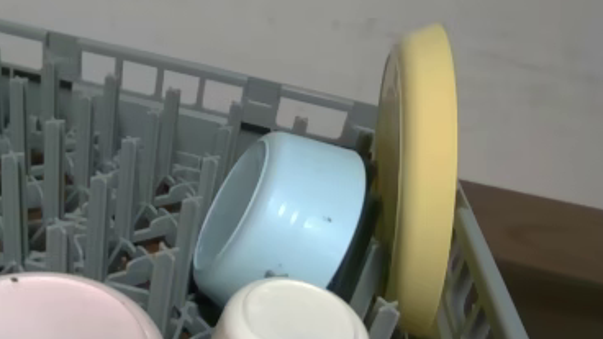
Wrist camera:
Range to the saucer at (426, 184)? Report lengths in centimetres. 25.0 centimetres or so.
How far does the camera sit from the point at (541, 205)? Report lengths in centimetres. 62.3 centimetres.
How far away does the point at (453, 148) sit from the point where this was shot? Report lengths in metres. Roughly 0.251 metres.
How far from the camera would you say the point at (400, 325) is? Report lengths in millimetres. Around 291 millimetres.
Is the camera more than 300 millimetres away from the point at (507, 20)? yep
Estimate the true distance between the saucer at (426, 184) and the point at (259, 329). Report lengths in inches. Roughly 4.2 inches.
